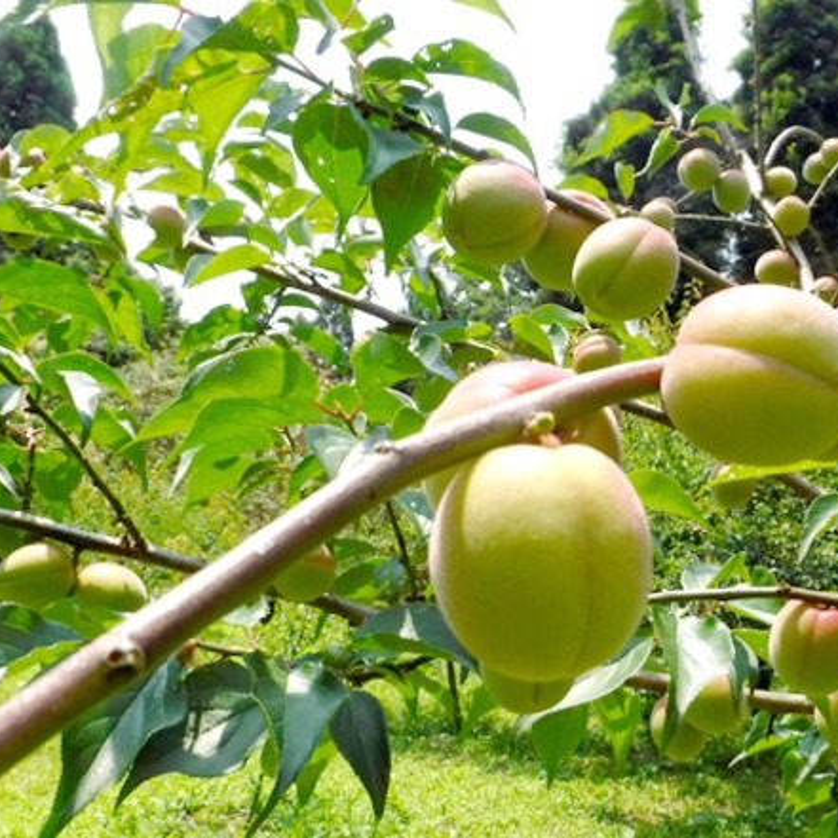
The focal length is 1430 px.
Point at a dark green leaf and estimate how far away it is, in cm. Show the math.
Pixel: (365, 743)
Edge pixels: (352, 692), (382, 814)
Size in pixels = √((382 − 352)² + (814 − 692)²) = 126 px
True size ≈ 3.5 cm
Depth = focal length × true size ÷ size in pixels = 1430 × 3.5 ÷ 126 = 39.7 cm
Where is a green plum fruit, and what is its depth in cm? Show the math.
Pixel: (542, 559)
Edge pixels: (533, 445), (550, 679)
Size in pixels = √((550 − 533)² + (679 − 445)²) = 235 px
True size ≈ 4.5 cm
Depth = focal length × true size ÷ size in pixels = 1430 × 4.5 ÷ 235 = 27.4 cm
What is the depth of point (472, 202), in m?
0.443
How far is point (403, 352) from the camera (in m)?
0.502
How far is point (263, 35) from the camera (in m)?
0.445
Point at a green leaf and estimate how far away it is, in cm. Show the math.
Pixel: (206, 728)
Edge pixels: (120, 802), (251, 686)
Size in pixels = √((251 − 120)² + (802 − 686)²) = 175 px
True size ≈ 4.7 cm
Depth = focal length × true size ÷ size in pixels = 1430 × 4.7 ÷ 175 = 38.4 cm
